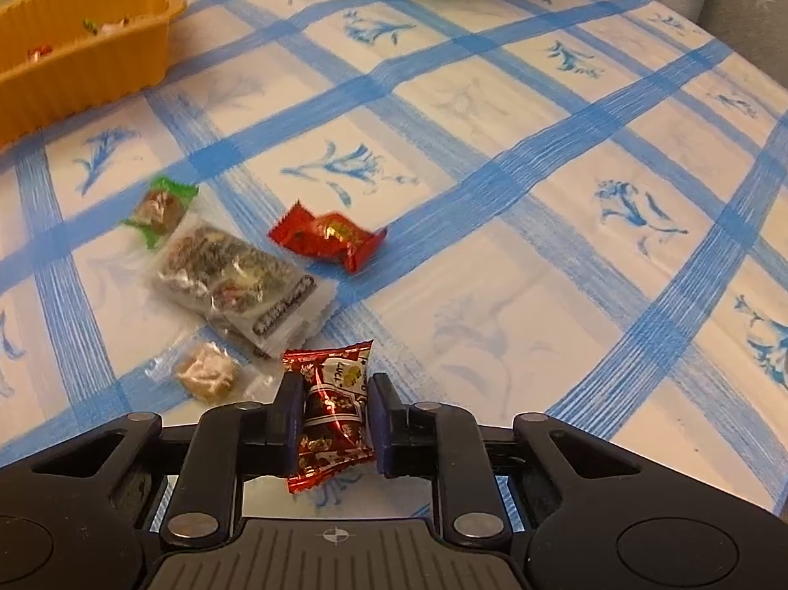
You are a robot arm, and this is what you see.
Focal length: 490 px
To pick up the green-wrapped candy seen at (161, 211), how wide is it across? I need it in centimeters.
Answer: I'd put it at 3.5 centimeters.
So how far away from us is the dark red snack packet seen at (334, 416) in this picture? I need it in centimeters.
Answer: I'd estimate 13.2 centimeters.
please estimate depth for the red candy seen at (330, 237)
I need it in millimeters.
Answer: Looks like 216 millimeters.
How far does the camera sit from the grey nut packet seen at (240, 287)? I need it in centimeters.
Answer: It's 19.8 centimeters away.
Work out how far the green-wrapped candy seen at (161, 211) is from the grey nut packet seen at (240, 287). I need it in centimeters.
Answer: About 7.6 centimeters.
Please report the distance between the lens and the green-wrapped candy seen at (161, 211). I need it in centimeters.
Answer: That's 24.1 centimeters.
